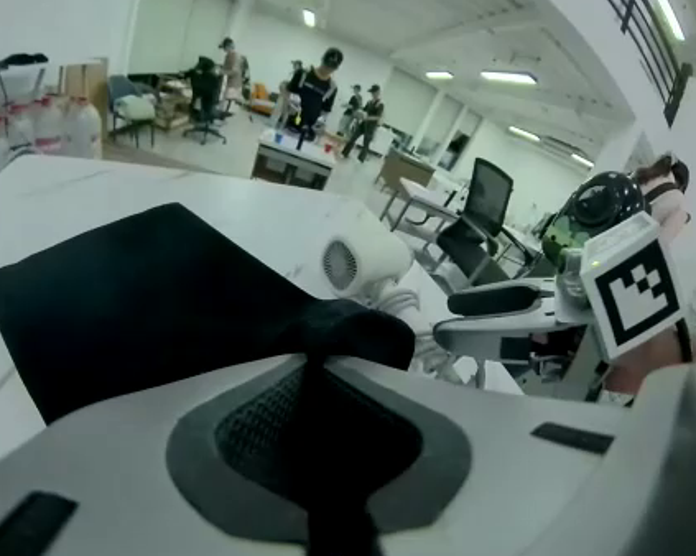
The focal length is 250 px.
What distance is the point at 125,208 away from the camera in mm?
227

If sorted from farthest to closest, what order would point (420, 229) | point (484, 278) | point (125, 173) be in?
point (420, 229) → point (484, 278) → point (125, 173)

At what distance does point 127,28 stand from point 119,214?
10.683 feet

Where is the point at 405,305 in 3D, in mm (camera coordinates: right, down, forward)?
(63, 30, 279)

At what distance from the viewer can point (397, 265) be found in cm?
30.4

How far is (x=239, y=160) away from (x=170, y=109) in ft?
4.630

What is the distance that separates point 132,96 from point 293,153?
2.090 metres

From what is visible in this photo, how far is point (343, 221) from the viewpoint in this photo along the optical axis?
46.1 cm

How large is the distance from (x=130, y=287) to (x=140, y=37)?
3776 mm

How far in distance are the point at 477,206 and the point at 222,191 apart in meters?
1.542

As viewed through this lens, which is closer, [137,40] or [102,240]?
[102,240]

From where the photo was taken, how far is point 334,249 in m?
0.300

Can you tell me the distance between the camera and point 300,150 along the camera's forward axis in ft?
5.210

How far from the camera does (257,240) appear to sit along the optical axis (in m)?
0.310

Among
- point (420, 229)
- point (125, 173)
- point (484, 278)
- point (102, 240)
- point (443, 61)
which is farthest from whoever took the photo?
point (443, 61)

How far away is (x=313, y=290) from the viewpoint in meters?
0.295

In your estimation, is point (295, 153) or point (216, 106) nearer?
point (295, 153)

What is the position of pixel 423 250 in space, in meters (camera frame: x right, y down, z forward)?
(0.833, -0.283, 2.723)

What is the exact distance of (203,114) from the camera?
2.387m

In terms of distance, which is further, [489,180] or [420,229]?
[420,229]

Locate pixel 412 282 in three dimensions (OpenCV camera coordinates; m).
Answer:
(0.105, 0.008, 0.413)

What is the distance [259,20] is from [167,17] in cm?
278.0

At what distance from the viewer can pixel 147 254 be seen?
17.2cm
